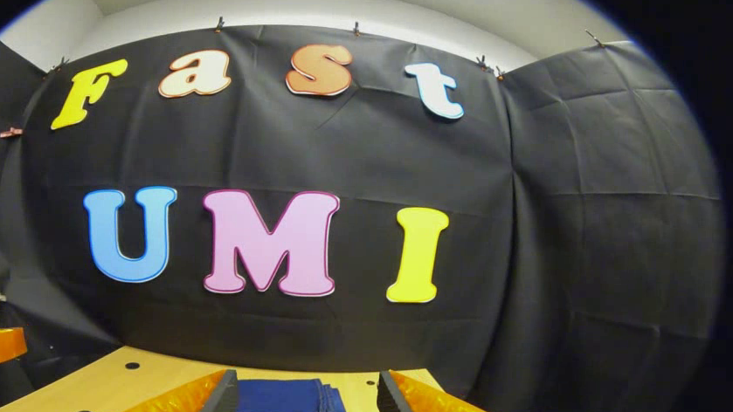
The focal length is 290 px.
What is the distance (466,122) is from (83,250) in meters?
1.382

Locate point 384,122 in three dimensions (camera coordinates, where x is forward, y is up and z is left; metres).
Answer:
(0.831, 0.292, -0.065)

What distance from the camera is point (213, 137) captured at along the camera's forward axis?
687 mm

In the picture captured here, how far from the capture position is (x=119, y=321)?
1.869 feet

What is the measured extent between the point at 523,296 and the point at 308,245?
0.696 meters

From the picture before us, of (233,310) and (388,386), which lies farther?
(233,310)

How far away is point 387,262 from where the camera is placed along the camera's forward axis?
75.4 cm

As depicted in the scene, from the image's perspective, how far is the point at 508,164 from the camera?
93.6 cm

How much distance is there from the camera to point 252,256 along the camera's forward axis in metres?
0.666

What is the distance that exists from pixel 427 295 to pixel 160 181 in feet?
2.828

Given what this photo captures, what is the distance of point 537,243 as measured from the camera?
77.9 cm

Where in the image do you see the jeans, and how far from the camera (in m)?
[291, 406], 0.477 m

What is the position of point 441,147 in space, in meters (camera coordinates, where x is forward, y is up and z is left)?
(0.863, 0.215, -0.244)

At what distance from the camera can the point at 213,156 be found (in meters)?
0.680

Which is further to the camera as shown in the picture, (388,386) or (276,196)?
(276,196)

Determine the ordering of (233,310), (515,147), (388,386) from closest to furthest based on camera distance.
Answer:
(388,386), (233,310), (515,147)

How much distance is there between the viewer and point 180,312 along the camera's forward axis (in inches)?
24.68

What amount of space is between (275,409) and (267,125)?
2.756 ft
